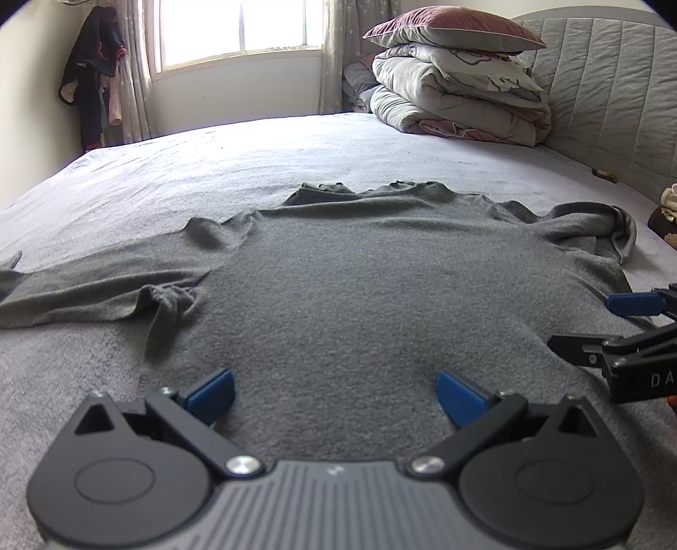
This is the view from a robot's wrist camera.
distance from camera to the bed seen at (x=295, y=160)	52.7 cm
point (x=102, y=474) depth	4.5 cm
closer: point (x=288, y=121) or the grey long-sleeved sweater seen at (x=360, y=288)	The grey long-sleeved sweater seen at (x=360, y=288)
